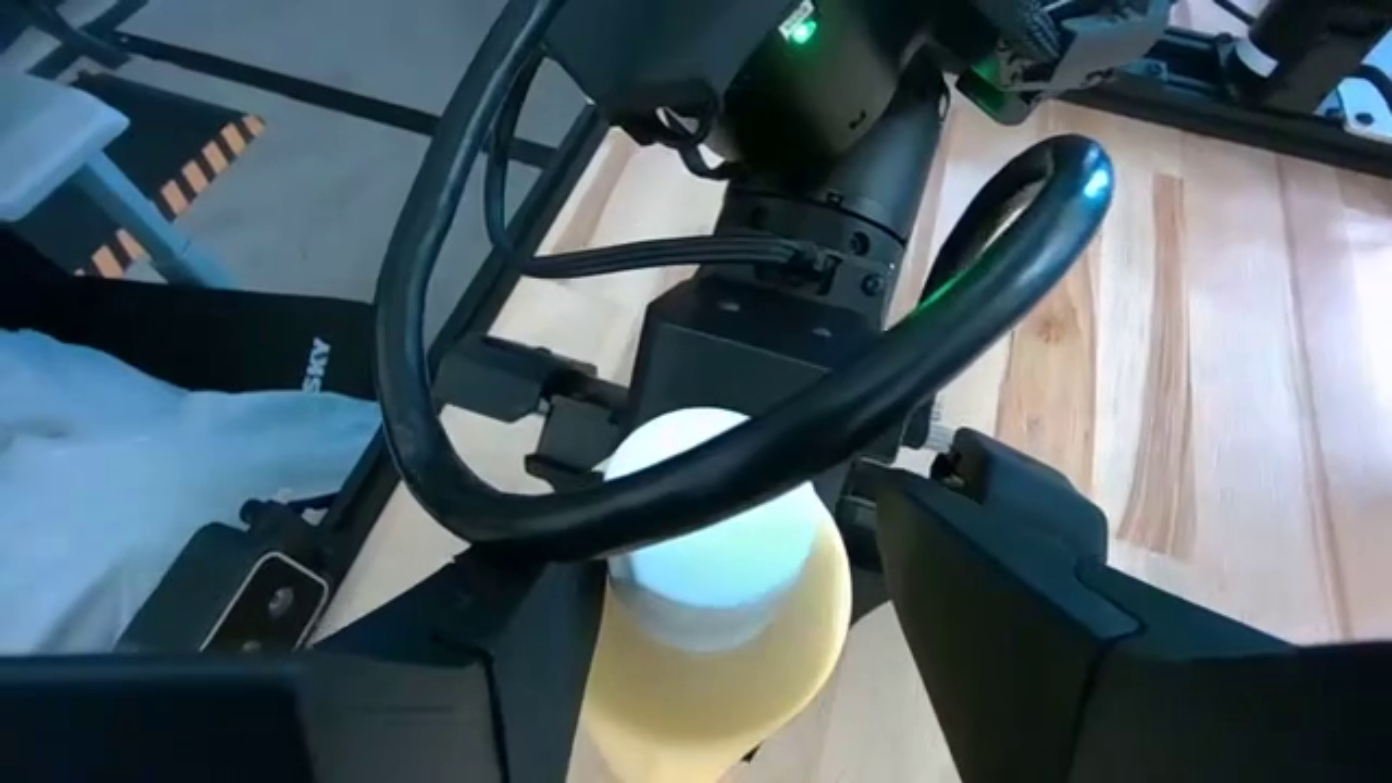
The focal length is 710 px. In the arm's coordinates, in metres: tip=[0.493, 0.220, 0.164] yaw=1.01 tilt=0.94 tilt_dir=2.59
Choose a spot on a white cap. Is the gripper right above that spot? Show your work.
White cap: at (723, 575)
Where the gripper would land: (723, 699)
Offset right in the image ≈ -0.006 m
Offset up in the image ≈ -0.015 m (measured in the arm's xy plane; from this camera angle, the point appears above the landing spot)
Image right, in the arm's axes = (cos(yaw), sin(yaw)) = (cos(1.01), sin(1.01)) = (0.532, 0.847)
Image up, in the arm's axes = (-sin(yaw), cos(yaw)) = (-0.847, 0.532)
Move = offset right × image right + offset up × image up = -0.006 × (0.532, 0.847) + (-0.015) × (-0.847, 0.532) = (0.010, -0.013) m
Goal = tip + move = (0.493, 0.220) + (0.010, -0.013) = (0.503, 0.207) m
Length of the move = √(0.010² + (-0.013)²) = 0.016 m
Lined up (within 0.02 m)? 0.016 < 0.02, so yes
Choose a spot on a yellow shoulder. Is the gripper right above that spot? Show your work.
Yellow shoulder: at (718, 655)
Where the gripper would land: (723, 699)
Offset right in the image ≈ -0.007 m
Offset up in the image ≈ -0.021 m (measured in the arm's xy plane; from this camera angle, the point appears above the landing spot)
Image right, in the arm's axes = (cos(yaw), sin(yaw)) = (cos(1.01), sin(1.01)) = (0.532, 0.847)
Image up, in the arm's axes = (-sin(yaw), cos(yaw)) = (-0.847, 0.532)
Move = offset right × image right + offset up × image up = -0.007 × (0.532, 0.847) + (-0.021) × (-0.847, 0.532) = (0.014, -0.017) m
Goal = tip + move = (0.493, 0.220) + (0.014, -0.017) = (0.507, 0.203) m
Length of the move = √(0.014² + (-0.017)²) = 0.022 m
Lined up (within 0.02 m)? 0.022 ≥ 0.02, so no
